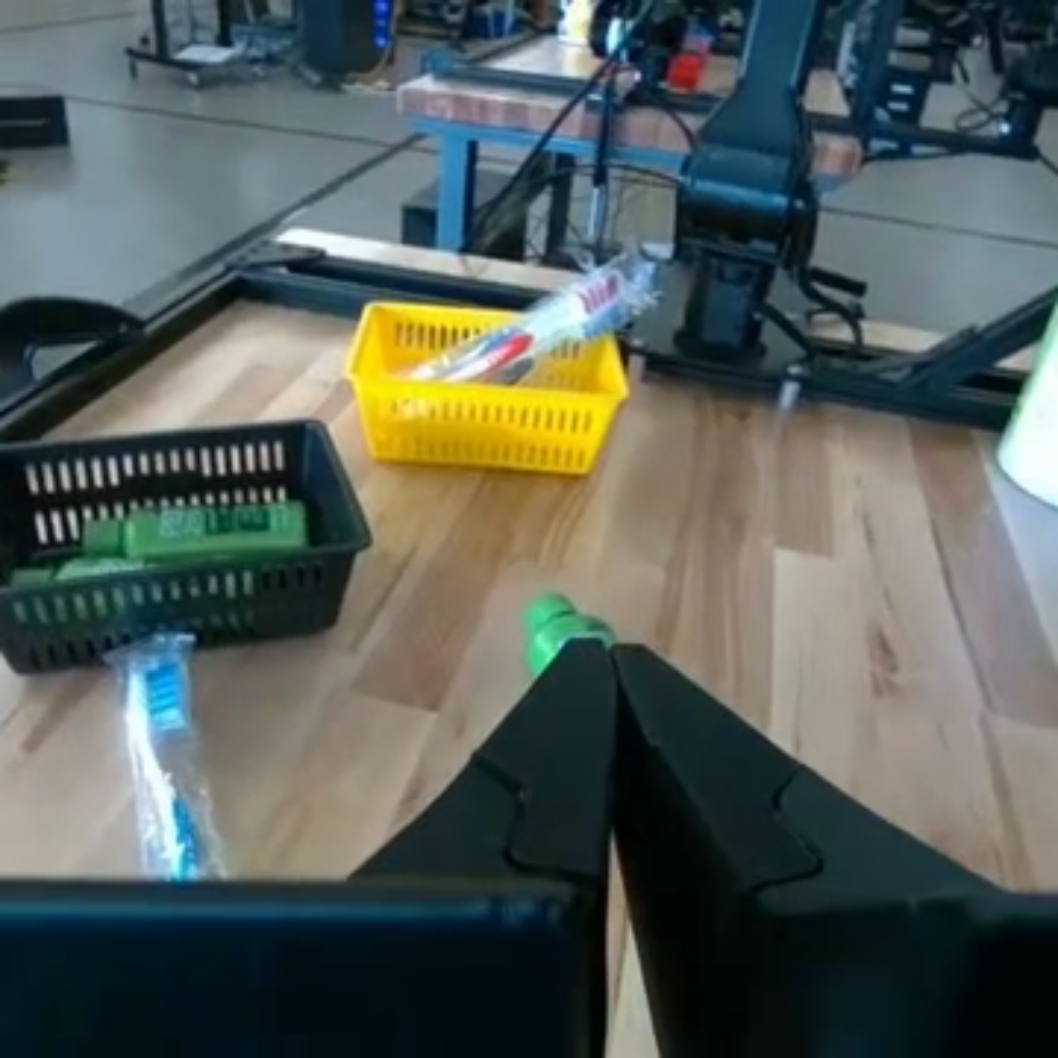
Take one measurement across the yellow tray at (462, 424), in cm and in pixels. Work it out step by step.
Real size ~ 14.7 cm
Edge pixels: (349, 378), (622, 399)
Size in the image = sqrt((622 - 349)**2 + (399 - 378)**2) = 274 px
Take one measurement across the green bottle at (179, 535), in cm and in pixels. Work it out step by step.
Real size ~ 9.6 cm
Edge pixels: (82, 542), (302, 527)
Size in the image = sqrt((302 - 82)**2 + (542 - 527)**2) = 221 px
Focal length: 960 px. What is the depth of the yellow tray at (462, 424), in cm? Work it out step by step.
Distance = focal length * real size / size in the image = 960 * 14.7 / 274 = 51.5 cm
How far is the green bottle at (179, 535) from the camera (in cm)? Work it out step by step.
Distance = focal length * real size / size in the image = 960 * 9.6 / 221 = 41.7 cm
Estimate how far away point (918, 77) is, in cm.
201.3
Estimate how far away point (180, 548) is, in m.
0.421
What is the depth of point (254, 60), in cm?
532.2
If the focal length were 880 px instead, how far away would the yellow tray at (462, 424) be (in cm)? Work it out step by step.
Distance = focal length * real size / size in the image = 880 * 14.7 / 274 = 47.2 cm
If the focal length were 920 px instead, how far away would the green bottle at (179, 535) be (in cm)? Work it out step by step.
Distance = focal length * real size / size in the image = 920 * 9.6 / 221 = 40.0 cm
